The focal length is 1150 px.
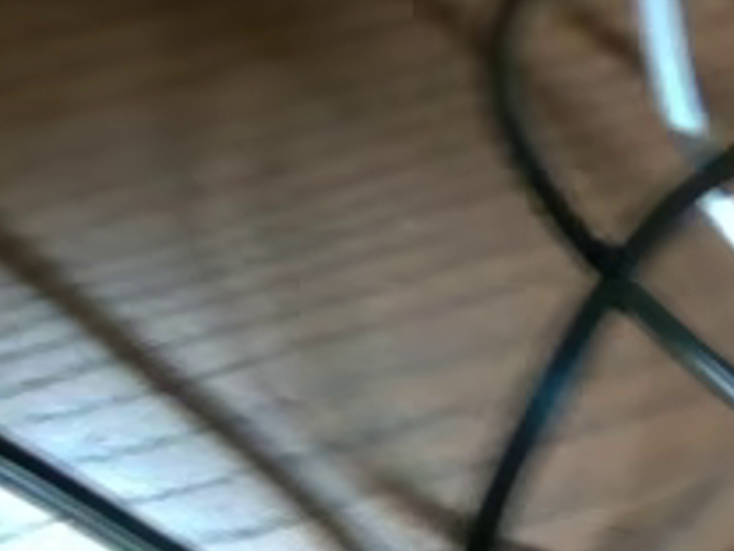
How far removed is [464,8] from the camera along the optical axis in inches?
6.03

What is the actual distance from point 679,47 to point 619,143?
0.053 ft

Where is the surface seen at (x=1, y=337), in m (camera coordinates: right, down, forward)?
(-0.045, 0.008, 0.142)

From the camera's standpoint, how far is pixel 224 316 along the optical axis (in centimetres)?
15.1

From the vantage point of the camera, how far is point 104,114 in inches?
5.54

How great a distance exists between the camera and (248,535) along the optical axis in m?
0.159

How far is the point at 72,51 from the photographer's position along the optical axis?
0.453 ft

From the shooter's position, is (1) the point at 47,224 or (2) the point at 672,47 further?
(2) the point at 672,47

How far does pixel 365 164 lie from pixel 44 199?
0.041 metres

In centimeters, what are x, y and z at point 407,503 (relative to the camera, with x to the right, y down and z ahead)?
(0.6, 3.3, 16.6)

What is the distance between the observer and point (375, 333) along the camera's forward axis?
15.9cm

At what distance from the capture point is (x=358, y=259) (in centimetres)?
15.6

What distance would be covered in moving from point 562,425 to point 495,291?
2.5cm

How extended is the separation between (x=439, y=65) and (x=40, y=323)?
0.200 feet

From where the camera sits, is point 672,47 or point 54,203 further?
point 672,47

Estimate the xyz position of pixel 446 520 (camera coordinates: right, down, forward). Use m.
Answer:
(0.012, 0.037, 0.169)

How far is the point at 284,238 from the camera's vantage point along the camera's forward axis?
15.1cm

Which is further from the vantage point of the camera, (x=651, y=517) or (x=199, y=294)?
(x=651, y=517)

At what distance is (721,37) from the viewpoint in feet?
0.548

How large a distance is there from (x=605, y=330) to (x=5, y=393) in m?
0.085

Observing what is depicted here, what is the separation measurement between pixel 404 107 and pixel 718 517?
0.291 ft
